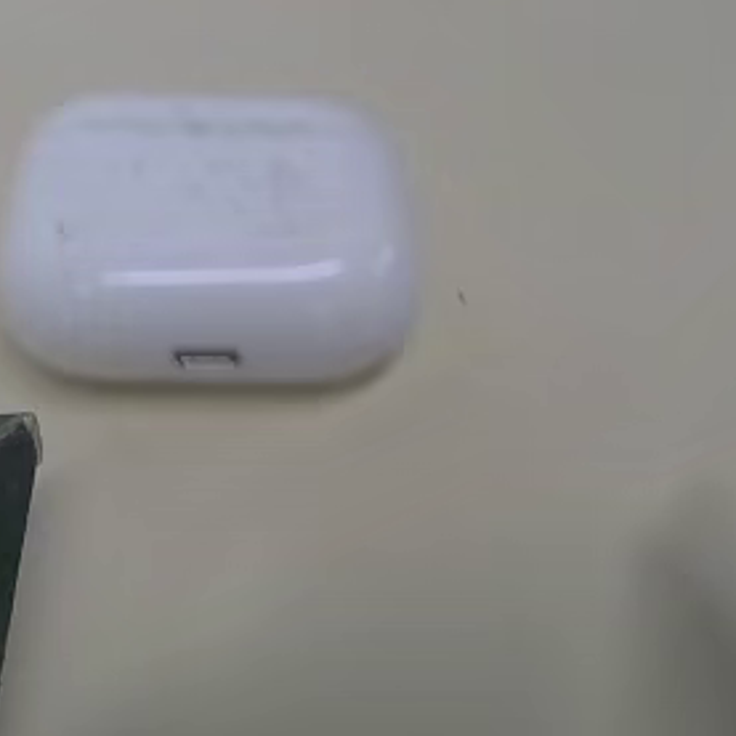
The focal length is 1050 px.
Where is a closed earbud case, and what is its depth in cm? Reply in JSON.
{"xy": [205, 237], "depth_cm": 12.4}
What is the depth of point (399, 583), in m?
0.119
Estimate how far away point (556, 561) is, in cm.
12.0
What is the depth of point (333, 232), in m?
0.127
